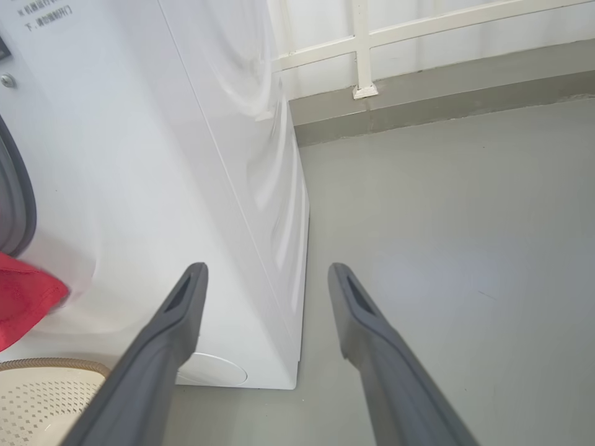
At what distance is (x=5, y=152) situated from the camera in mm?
177

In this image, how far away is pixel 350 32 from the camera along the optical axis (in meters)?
0.75

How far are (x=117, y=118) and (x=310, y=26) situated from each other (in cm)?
74.4

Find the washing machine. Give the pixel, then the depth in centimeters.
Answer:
(159, 155), 15.4 centimeters

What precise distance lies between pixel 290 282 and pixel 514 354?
0.27 m

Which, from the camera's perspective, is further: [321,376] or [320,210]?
[320,210]

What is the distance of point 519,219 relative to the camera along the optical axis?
52.3 centimetres

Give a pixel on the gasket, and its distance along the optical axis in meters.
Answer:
(10, 182), 0.192 meters

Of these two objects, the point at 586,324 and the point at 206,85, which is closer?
the point at 206,85

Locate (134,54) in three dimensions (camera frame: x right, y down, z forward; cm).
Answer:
(-7.2, -7.5, 12.4)

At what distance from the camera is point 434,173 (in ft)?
2.13

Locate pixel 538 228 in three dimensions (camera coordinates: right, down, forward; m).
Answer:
(0.367, 0.008, 0.503)

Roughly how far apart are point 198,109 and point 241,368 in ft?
0.91

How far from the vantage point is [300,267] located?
47.4 centimetres

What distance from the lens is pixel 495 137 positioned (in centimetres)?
69.5

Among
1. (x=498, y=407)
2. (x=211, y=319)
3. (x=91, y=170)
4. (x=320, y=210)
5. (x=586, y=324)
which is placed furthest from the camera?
(x=320, y=210)

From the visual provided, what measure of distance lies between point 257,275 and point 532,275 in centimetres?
40.1

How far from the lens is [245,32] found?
29.5 cm

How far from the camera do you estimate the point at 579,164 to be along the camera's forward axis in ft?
1.92
